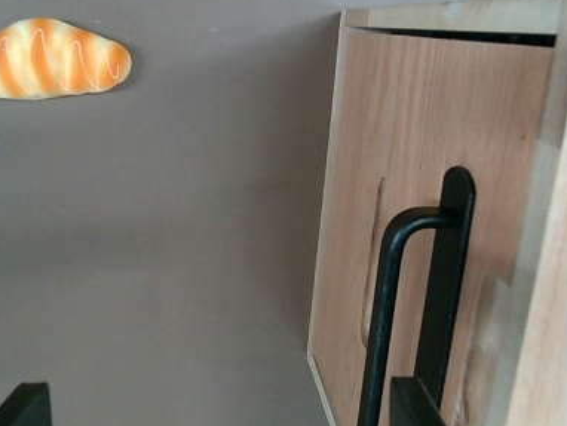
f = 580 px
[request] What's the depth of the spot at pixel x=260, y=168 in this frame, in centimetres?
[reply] 52.4
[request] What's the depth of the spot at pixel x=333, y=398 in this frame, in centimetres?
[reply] 49.7
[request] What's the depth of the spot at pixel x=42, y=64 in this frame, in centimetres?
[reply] 43.1
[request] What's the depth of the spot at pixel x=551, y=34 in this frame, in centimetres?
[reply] 20.3
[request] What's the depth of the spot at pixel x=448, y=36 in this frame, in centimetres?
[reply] 29.7
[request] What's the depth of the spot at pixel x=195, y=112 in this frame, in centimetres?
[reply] 49.8
